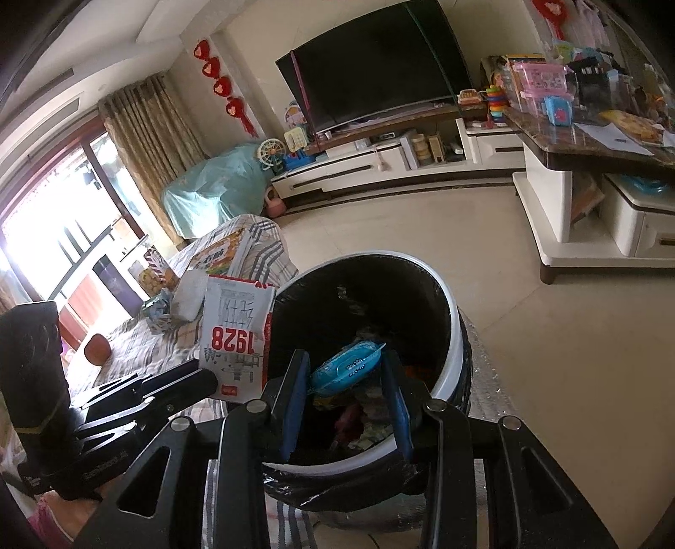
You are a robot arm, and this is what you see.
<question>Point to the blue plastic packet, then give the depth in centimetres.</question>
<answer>(x=349, y=367), 10.8 centimeters</answer>
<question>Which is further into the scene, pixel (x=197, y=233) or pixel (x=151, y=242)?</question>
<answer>Pixel (x=197, y=233).</answer>
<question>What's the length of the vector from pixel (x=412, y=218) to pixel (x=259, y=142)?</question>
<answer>Around 162.4 centimeters.</answer>
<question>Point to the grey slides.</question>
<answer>Grey slides not found.</answer>
